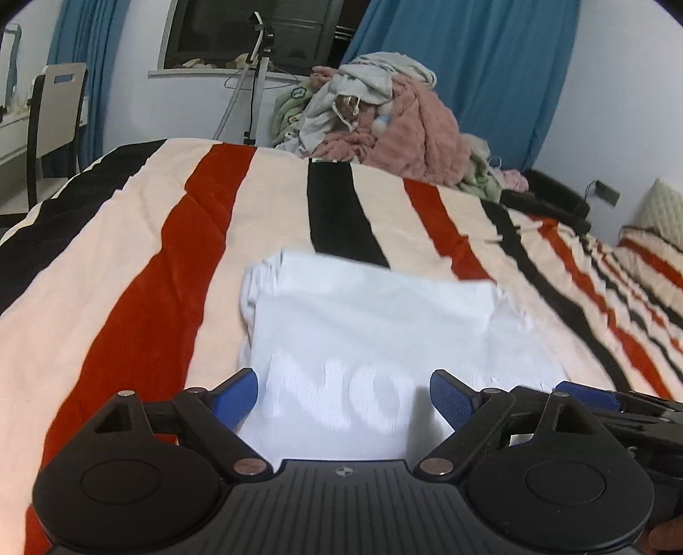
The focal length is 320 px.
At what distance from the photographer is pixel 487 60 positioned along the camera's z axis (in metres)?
1.33

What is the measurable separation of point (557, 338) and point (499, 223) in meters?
0.36

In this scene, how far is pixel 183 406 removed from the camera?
0.08 m

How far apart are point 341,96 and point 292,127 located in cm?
27.7

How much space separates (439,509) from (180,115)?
72.85 inches

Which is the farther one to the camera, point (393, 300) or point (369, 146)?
point (369, 146)

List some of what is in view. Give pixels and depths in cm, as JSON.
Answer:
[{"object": "white cotton T-shirt", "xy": [376, 324], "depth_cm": 22.3}]

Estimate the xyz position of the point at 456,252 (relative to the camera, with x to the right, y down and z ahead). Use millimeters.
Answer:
(169, -73, 468)

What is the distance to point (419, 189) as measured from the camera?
63.4cm

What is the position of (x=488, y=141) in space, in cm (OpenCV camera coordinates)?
(88.2, -98.3, 167.1)

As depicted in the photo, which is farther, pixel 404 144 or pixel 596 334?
pixel 404 144

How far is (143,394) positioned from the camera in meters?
0.17

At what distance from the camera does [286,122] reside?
1249 millimetres

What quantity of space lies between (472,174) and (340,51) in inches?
39.55

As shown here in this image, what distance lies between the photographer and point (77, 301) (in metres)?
0.20

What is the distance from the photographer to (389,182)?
60.8 cm

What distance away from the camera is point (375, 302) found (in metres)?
0.25

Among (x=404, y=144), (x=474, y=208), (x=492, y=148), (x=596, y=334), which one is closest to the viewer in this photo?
(x=596, y=334)
